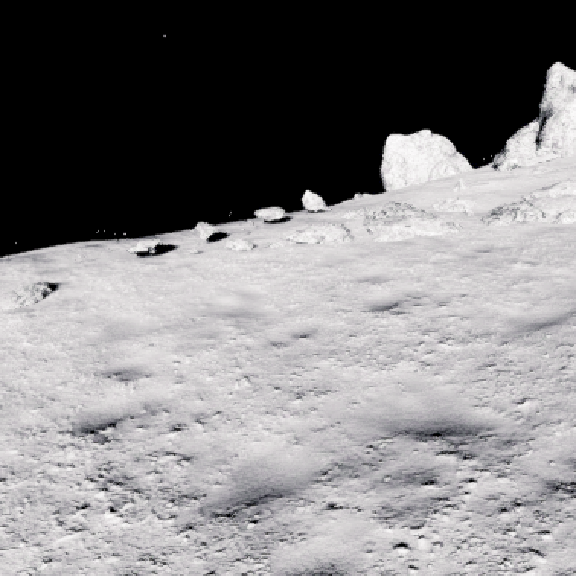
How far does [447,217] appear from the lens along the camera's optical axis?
11468 mm

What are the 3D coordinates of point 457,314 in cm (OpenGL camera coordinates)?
(244, -38, -671)

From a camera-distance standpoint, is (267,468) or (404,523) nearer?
(404,523)

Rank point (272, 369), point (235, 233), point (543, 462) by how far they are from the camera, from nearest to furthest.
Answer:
point (543, 462) < point (272, 369) < point (235, 233)

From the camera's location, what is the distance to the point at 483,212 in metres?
11.4

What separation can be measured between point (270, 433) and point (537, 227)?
7.67 m

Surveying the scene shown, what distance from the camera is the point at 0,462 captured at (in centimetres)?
495

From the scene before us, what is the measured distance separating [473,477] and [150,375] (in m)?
4.18

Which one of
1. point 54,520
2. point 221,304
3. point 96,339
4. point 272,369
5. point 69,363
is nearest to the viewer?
point 54,520

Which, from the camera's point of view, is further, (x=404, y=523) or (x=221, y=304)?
(x=221, y=304)

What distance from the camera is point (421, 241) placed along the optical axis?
386 inches

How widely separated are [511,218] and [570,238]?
1734 mm

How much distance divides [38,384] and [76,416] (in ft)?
3.58

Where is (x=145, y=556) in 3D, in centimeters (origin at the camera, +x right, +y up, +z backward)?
(-103, -197, -352)

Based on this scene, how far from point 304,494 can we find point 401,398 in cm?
173

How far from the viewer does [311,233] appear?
10.8m

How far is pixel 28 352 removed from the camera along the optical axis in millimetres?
7285

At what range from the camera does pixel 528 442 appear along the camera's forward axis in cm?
376

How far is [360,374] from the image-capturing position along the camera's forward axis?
18.7 ft

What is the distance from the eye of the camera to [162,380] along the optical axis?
612cm

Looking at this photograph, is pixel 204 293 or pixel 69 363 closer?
pixel 69 363

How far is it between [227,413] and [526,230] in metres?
7.41

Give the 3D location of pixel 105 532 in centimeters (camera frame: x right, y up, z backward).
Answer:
(-143, -196, -391)
